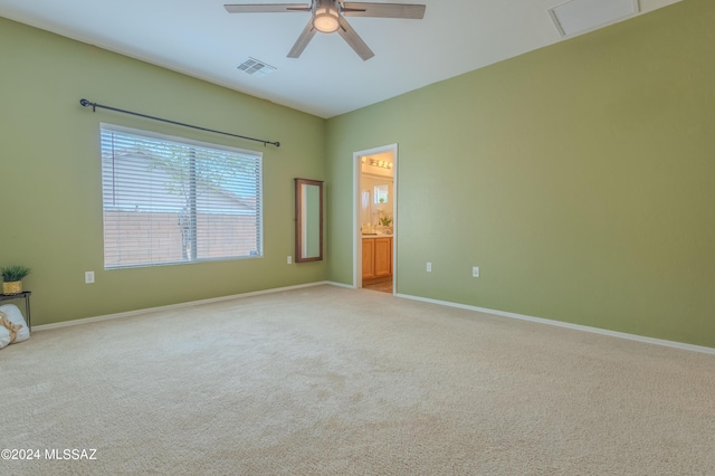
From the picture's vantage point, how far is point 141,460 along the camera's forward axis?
1.35 m

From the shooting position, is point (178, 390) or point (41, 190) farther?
point (41, 190)

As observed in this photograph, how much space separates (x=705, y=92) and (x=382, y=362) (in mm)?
3361

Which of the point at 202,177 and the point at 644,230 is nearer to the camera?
the point at 644,230

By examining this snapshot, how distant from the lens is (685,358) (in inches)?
96.7

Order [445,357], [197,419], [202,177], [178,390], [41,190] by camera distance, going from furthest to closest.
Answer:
[202,177], [41,190], [445,357], [178,390], [197,419]

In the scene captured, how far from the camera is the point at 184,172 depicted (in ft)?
13.0

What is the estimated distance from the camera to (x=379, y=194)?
274 inches

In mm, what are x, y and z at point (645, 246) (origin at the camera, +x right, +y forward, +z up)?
(2553, 2799, -74)

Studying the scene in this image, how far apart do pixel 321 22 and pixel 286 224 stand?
3.25m

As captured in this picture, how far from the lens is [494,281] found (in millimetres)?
3689

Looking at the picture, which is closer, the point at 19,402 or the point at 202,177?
the point at 19,402

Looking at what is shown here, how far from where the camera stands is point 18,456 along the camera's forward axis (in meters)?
1.36

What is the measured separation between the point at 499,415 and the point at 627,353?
5.40ft

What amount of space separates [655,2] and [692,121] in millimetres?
1028

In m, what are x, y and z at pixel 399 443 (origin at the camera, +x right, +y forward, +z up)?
(0.20, 1.47, -0.96)

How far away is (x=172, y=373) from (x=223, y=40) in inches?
122

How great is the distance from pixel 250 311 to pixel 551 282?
3.35m

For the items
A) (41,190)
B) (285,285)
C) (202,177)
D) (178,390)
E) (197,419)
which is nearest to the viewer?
(197,419)

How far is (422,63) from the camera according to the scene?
3617 millimetres

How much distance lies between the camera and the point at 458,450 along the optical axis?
4.67 feet

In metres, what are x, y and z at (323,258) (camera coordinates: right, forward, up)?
(-0.61, 5.64, -0.37)

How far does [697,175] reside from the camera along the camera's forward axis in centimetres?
258
